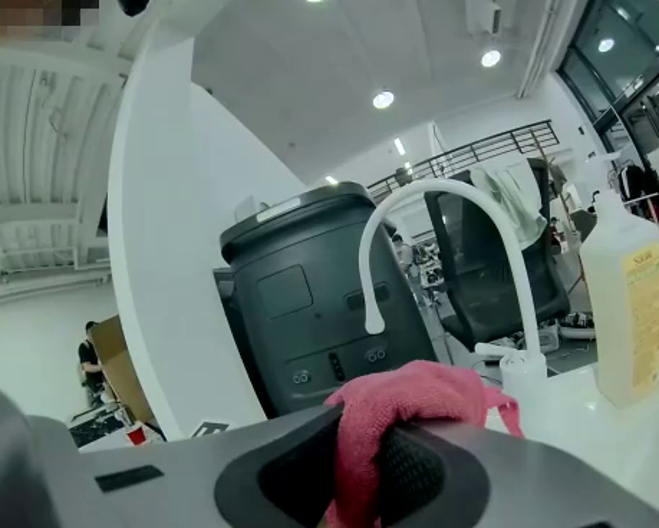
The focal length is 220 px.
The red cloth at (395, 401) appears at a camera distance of 2.9 inches.
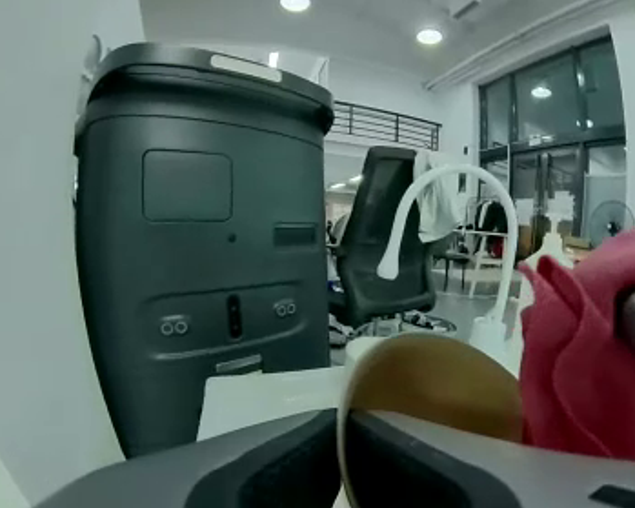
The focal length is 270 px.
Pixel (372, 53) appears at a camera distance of 223.6 inches.
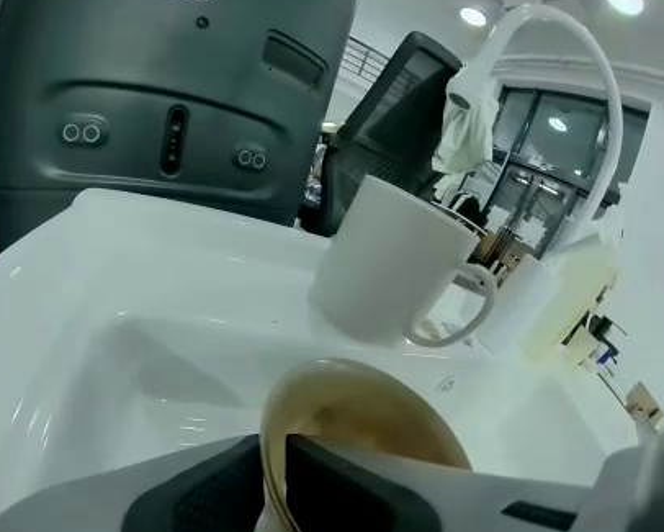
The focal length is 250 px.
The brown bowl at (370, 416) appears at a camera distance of 5.0 inches.
